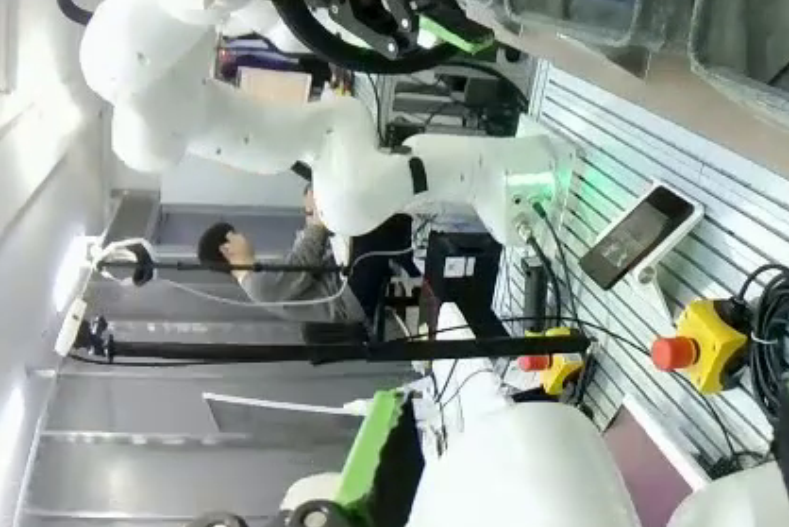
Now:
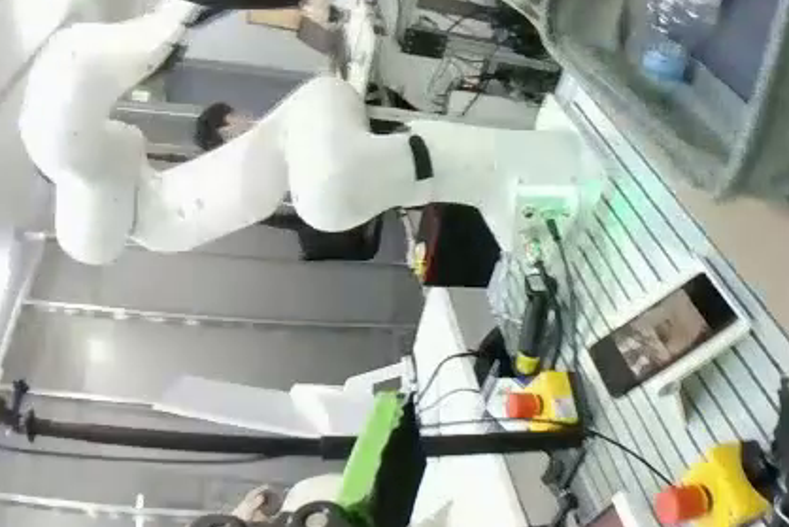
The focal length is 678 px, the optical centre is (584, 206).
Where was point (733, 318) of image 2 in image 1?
[689, 209]
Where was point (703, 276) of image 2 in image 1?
[660, 188]
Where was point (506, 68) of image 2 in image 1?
hidden
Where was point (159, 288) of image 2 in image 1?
[174, 413]
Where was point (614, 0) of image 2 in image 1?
out of view
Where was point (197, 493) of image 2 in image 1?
out of view
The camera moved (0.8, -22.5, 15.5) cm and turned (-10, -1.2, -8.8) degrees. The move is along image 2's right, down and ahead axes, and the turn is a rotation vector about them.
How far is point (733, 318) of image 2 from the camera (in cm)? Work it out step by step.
Match in image 1: (689, 209)
Lens distortion: small
Without the rotation = (689, 209) rotated by (10, 1.2, 8.8) degrees = (712, 107)
Shift in y = 107 - 318 = -211 px
Pixels from centre = 107 - 206 = -99 px
Depth = (focal length * move down - pixels from centre * move ahead) / shift = (678 * (-22.5) - (-99) * 15.5) / (-211) = (-15255 - (-1534.5)) / (-211) = -13720.5 / (-211) = 65.0 cm
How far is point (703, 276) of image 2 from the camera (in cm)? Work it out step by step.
Match in image 1: (660, 188)
Lens distortion: small
Without the rotation = (660, 188) rotated by (10, 1.2, 8.8) degrees = (687, 81)
Shift in y = 81 - 276 = -195 px
Pixels from centre = 81 - 206 = -125 px
Depth = (focal length * move down - pixels from centre * move ahead) / shift = (678 * (-22.5) - (-125) * 15.5) / (-195) = (-15255 - (-1937.5)) / (-195) = -13317.5 / (-195) = 68.3 cm
